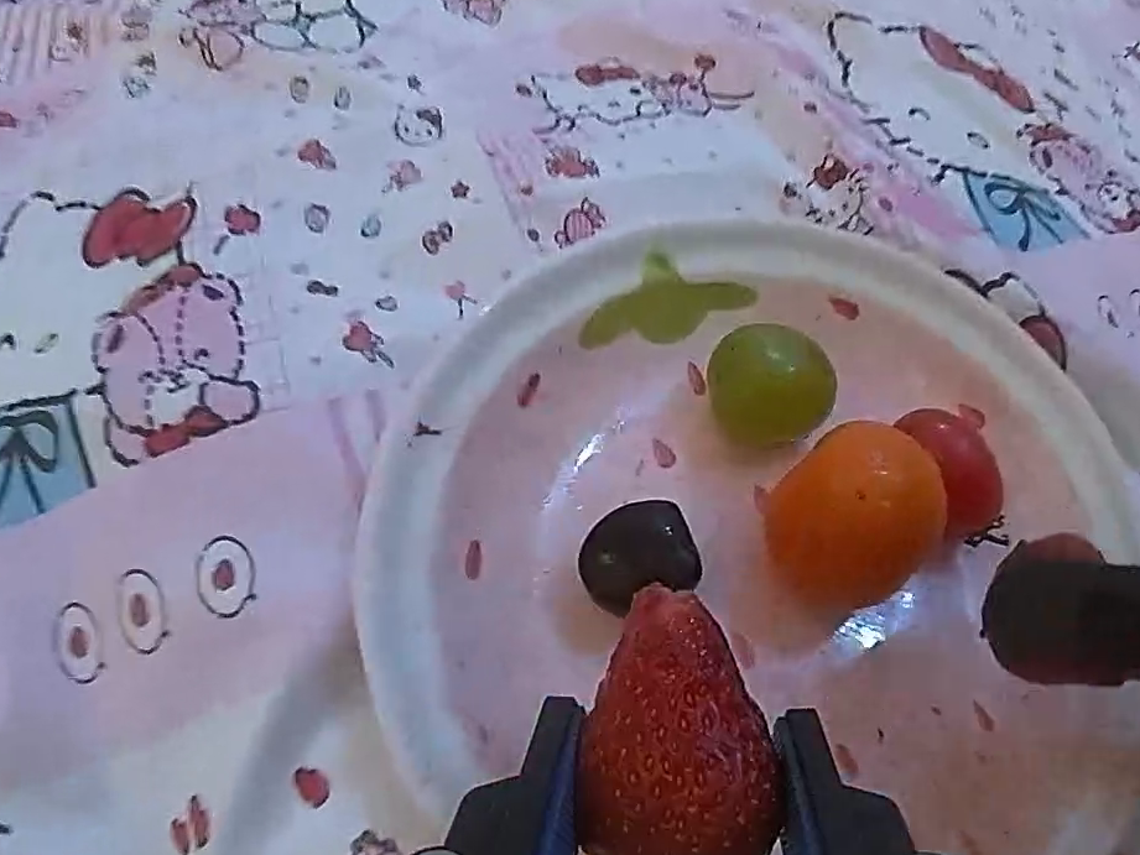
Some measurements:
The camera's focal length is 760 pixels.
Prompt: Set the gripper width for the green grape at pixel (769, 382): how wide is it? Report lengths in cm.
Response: around 3 cm

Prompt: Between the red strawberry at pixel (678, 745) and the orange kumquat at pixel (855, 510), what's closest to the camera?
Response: the red strawberry

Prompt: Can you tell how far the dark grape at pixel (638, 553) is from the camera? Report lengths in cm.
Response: around 16 cm

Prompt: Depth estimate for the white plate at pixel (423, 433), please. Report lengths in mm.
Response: around 160 mm

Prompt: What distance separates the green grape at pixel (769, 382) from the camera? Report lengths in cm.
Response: around 18 cm

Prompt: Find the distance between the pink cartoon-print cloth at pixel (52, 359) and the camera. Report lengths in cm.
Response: around 15 cm

